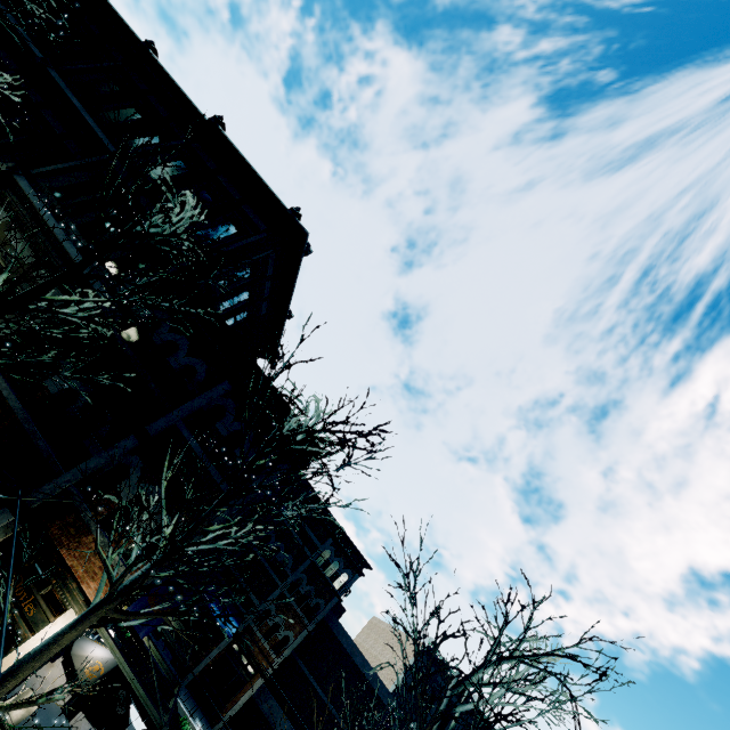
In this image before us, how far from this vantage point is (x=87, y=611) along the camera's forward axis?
19.8ft

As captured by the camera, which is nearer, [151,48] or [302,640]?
[151,48]

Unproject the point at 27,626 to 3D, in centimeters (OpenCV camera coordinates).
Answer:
(-736, 572, 797)

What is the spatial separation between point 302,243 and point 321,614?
75.7 feet

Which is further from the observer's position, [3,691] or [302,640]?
[302,640]

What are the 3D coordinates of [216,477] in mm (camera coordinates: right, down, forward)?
(-4120, 3109, 10102)

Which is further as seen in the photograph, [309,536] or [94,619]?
[309,536]

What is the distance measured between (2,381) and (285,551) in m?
19.9

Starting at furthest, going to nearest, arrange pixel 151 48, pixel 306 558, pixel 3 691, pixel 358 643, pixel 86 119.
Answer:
pixel 358 643 → pixel 306 558 → pixel 151 48 → pixel 86 119 → pixel 3 691

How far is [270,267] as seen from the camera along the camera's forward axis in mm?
14961

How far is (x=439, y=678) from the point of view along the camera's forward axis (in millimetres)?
27594

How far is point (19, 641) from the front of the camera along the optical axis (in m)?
7.86

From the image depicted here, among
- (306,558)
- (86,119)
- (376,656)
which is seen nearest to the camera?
(86,119)

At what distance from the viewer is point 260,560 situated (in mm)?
24016

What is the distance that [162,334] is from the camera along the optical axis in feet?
37.0

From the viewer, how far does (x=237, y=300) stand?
1564cm

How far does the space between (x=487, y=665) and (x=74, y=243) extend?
48.8 feet

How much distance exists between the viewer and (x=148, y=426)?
1002 cm

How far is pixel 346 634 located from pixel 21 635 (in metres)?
23.0

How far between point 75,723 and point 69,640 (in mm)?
10172

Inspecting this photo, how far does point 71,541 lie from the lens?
8.65 metres

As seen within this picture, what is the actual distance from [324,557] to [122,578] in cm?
2038

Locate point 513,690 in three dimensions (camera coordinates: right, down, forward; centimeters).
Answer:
(265, 580, 650)
